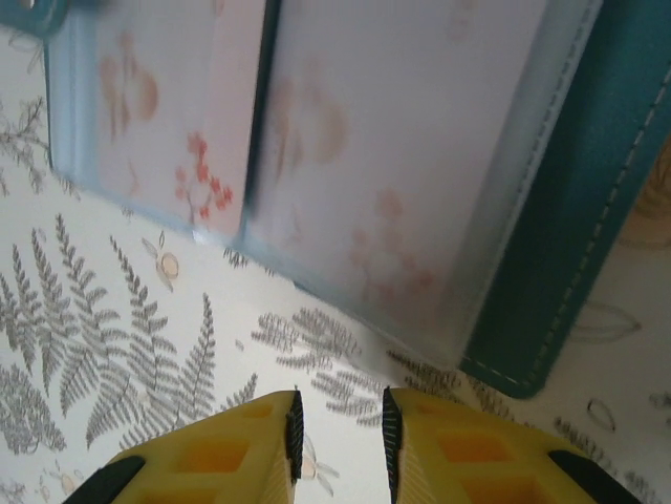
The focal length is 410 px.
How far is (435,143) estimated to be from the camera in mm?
82

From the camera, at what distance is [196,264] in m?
0.123

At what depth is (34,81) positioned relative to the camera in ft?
0.456

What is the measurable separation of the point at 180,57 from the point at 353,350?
8.6 cm

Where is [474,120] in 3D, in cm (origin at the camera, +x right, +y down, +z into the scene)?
(2.6, -2.5, 7.9)

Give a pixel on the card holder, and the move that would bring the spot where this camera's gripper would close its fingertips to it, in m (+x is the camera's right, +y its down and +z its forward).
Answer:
(567,210), offset (0.042, -0.043, -0.016)

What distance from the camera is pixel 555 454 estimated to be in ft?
0.200

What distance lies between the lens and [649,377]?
0.077 metres

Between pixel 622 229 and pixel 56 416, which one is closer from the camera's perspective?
pixel 622 229

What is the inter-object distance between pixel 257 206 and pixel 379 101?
4.1cm

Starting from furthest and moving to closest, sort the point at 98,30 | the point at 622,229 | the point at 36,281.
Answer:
the point at 36,281
the point at 98,30
the point at 622,229

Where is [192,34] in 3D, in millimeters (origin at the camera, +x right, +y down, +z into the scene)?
(-35, -52, 98)

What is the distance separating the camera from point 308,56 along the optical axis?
8.8 cm

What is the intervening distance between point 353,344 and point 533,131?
63mm

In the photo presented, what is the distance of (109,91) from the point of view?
0.120 meters

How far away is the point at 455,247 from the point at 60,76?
0.442ft

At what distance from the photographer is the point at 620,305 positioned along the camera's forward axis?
0.077 metres

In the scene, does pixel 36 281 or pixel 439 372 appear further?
pixel 36 281
